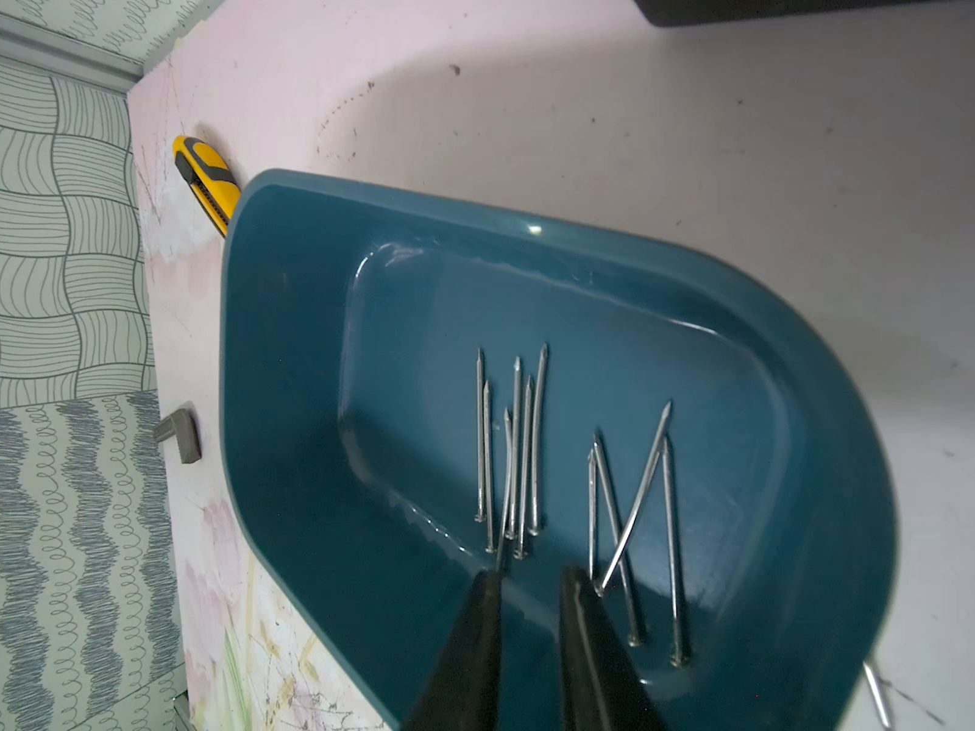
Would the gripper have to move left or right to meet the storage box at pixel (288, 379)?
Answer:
It's left for the storage box at pixel (288, 379).
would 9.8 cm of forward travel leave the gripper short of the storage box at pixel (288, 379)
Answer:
Yep.
